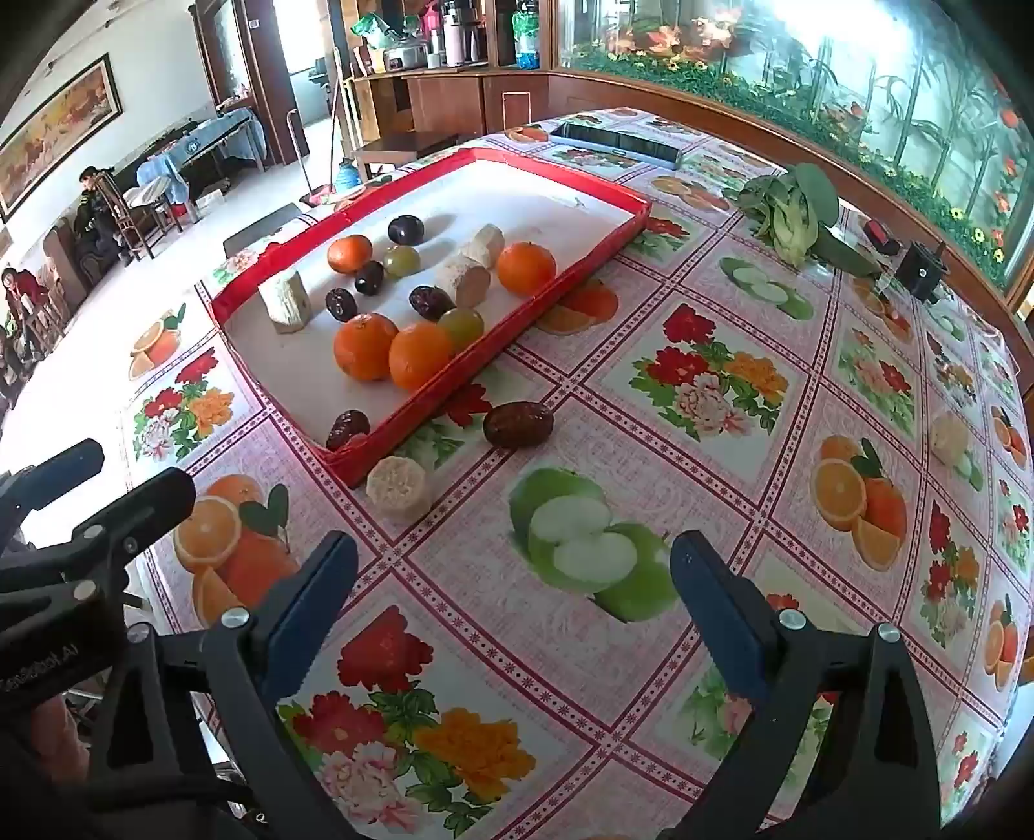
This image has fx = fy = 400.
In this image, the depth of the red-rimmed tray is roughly twenty-four centimetres.
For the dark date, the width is two centimetres.
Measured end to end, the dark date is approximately three centimetres.
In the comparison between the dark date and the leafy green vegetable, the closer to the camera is the dark date.
